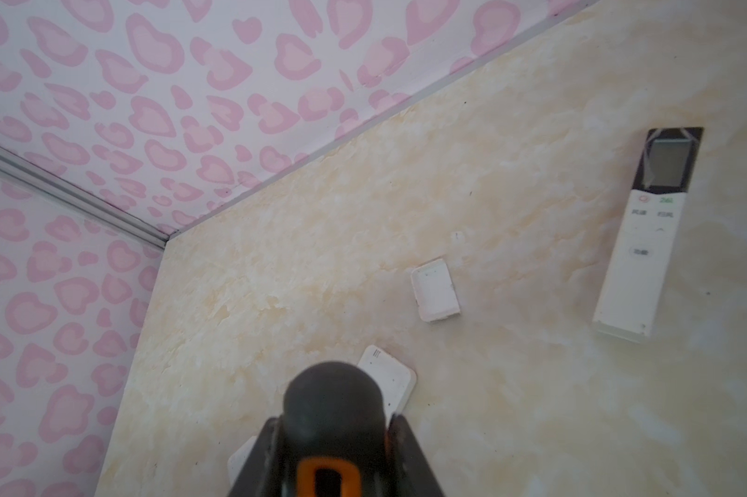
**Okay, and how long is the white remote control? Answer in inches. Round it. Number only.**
6

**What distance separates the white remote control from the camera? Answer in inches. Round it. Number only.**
8

